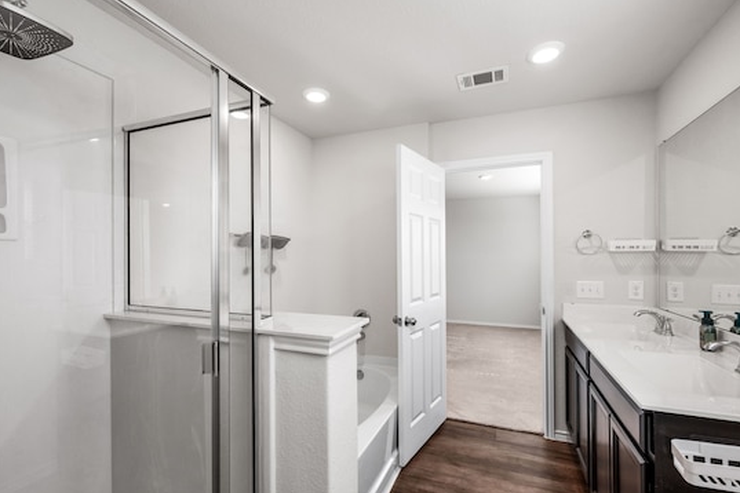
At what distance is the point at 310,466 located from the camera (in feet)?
3.97

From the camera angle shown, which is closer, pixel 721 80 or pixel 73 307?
pixel 73 307

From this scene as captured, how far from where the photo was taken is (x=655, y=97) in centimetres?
220

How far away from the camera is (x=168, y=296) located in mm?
1303

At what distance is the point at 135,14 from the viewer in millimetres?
1007

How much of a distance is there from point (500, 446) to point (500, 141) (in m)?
2.29

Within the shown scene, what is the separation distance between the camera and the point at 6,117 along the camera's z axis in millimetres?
1054

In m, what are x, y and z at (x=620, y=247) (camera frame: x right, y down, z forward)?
(1.74, 0.01, 2.19)

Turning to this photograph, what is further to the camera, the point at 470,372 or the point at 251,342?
the point at 470,372

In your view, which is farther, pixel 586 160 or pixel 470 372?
pixel 470 372

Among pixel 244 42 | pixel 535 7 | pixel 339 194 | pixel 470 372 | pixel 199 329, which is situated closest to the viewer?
pixel 199 329

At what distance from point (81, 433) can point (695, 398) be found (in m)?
2.22

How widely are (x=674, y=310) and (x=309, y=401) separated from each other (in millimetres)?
2234

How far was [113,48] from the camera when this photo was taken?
119 cm

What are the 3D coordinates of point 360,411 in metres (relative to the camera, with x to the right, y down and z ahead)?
(-0.07, 1.34, 2.59)

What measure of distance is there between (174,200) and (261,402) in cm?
87

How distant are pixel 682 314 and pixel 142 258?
9.32ft

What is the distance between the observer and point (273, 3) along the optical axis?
1486mm

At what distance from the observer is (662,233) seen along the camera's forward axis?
2.08 metres

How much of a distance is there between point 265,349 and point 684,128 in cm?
256

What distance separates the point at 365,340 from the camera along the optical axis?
2.90 meters

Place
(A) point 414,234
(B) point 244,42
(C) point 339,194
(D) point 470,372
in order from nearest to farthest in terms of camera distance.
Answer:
(B) point 244,42, (A) point 414,234, (C) point 339,194, (D) point 470,372

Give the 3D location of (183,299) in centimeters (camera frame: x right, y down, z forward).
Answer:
(-72, 21, 128)
